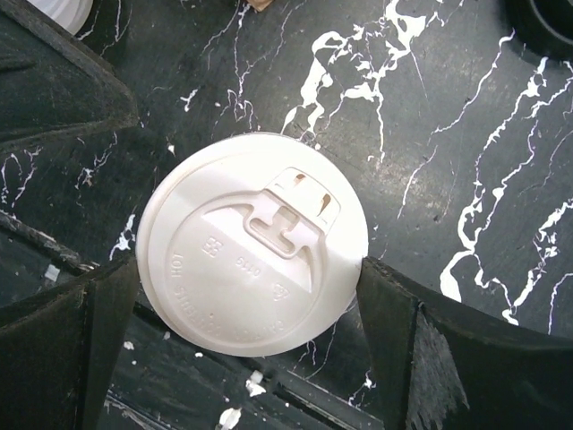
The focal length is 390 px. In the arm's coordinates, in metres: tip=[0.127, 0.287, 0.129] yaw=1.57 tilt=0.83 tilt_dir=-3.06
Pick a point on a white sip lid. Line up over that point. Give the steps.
White sip lid: pixel (252, 242)
Spot straight below the gripper: (244, 264)
Error right in the image ≈ 0.004 m
Error up in the image ≈ 0.009 m
Image right, in the arm's axes = (cos(yaw), sin(yaw)) = (cos(1.57), sin(1.57)) = (0.001, 1.000)
Image up, in the arm's axes = (-sin(yaw), cos(yaw)) = (-1.000, 0.001)
Move = error right × image right + error up × image up = 0.004 × (0.001, 1.000) + 0.009 × (-1.000, 0.001) = (-0.009, 0.004) m
Goal = tip + move = (0.127, 0.287) + (-0.009, 0.004) = (0.118, 0.291) m
Length of the move = √((-0.009)² + 0.004²) = 0.010 m
Already lined up (within 0.02 m)? 0.010 < 0.02, so yes
